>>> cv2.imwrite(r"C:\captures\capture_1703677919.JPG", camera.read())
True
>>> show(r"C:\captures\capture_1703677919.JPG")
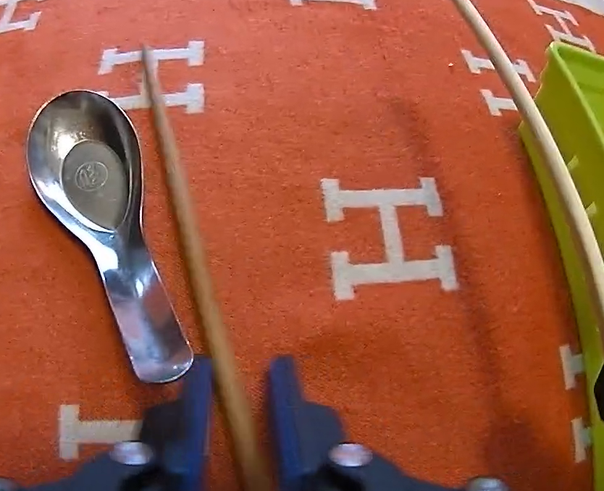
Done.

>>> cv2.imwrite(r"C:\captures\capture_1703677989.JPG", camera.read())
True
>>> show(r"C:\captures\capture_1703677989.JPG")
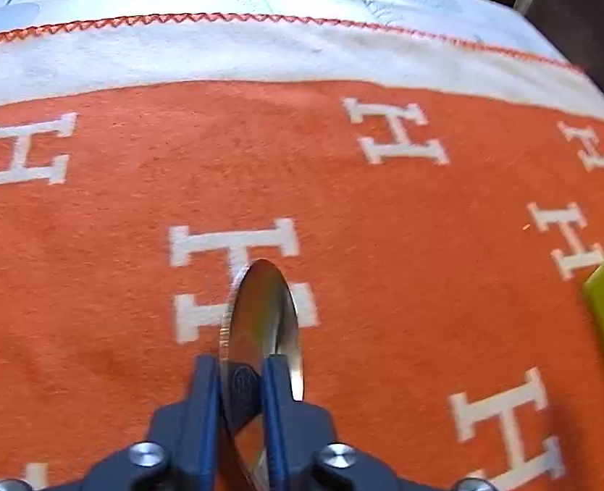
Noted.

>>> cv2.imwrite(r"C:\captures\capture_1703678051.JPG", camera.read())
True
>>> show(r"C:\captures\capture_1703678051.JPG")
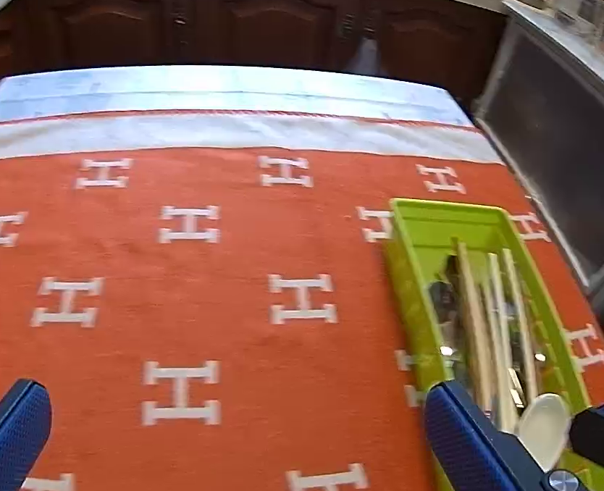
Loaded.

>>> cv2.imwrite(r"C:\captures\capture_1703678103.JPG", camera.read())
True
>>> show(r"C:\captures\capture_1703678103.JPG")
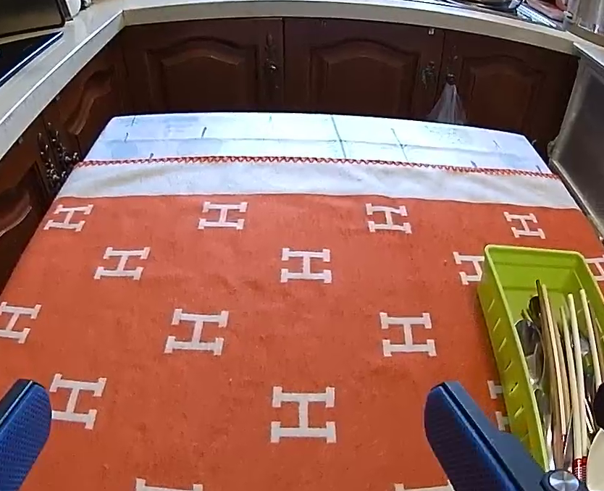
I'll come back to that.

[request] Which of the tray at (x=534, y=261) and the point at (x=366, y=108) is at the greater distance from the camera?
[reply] The point at (x=366, y=108)
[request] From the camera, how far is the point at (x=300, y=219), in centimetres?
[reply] ~46 centimeters
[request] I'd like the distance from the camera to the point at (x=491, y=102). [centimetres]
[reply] ~100 centimeters
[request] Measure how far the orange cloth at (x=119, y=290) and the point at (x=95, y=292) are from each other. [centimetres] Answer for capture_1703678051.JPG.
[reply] ~2 centimeters
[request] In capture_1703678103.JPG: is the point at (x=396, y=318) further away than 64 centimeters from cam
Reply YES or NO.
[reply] NO
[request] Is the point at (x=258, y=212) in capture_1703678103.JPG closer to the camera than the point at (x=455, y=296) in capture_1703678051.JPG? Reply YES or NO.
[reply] NO
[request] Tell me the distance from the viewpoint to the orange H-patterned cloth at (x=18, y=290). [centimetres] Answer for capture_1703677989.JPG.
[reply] ~12 centimeters
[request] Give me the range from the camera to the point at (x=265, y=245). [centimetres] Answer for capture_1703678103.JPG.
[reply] ~43 centimeters
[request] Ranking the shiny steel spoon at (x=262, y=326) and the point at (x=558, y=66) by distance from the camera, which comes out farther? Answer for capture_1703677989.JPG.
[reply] The point at (x=558, y=66)
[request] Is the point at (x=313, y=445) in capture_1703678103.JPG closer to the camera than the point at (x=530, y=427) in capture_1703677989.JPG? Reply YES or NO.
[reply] NO
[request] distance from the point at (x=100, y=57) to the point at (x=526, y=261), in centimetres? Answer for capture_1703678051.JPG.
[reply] ~89 centimeters
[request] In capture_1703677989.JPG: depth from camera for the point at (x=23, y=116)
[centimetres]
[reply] ~17 centimeters
